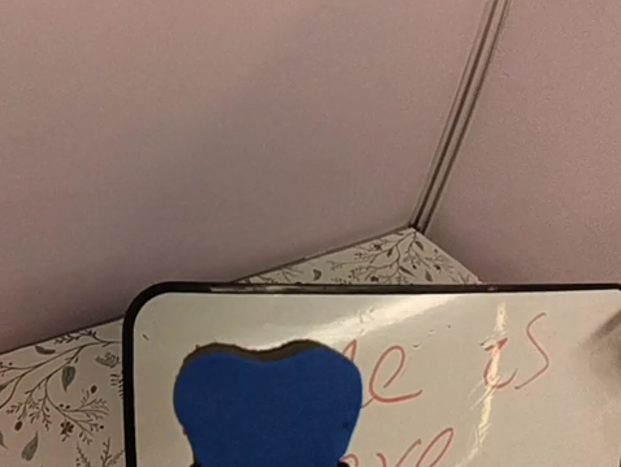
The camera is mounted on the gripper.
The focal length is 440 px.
[request] Estimate the camera's range to the blue eraser at (268,406). No need to be exact. Don't use digits.
[reply] Eight centimetres
[request] Camera-wise, the surface at (251,194) or the surface at (470,341), which is closer?
[reply] The surface at (470,341)
[request] Compared to the surface at (560,461), how much farther from the lens is the surface at (503,29)? No need to be exact. Don't use digits.
[reply] Thirty-nine centimetres
[request] dist the blue eraser at (268,406) to the surface at (533,340)? No need to be exact. Don't use digits.
[reply] Twenty-seven centimetres
[request] The surface at (533,340) or the surface at (269,115), farther from camera?
[reply] The surface at (269,115)
